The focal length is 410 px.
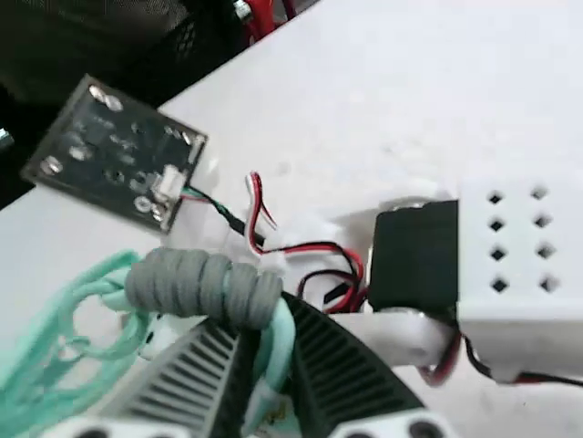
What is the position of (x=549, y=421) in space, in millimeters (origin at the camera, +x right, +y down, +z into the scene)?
(164, 128, 261)

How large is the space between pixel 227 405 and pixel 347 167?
1.099 feet

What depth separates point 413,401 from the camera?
82 mm

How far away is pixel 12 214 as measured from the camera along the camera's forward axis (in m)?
0.463

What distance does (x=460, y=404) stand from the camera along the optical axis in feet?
0.907

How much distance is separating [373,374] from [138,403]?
48 millimetres

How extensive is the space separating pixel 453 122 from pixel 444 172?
61 mm

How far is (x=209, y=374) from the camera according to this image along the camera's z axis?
0.091 metres

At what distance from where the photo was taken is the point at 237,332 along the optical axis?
105mm

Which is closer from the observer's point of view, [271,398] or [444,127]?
[271,398]

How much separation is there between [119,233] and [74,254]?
0.049m

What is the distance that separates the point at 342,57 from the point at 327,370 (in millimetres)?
459

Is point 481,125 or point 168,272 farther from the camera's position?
point 481,125

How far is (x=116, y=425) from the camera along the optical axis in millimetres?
77

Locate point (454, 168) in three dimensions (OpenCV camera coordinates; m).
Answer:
(0.148, -0.048, 0.378)

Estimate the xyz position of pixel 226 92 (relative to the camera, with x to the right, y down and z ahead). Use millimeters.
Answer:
(-80, -154, 497)

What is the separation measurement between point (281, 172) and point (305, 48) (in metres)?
0.190

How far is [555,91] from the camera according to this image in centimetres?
40.1

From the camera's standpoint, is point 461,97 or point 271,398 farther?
point 461,97

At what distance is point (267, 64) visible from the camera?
0.509 meters

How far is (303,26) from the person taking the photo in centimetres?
53.6
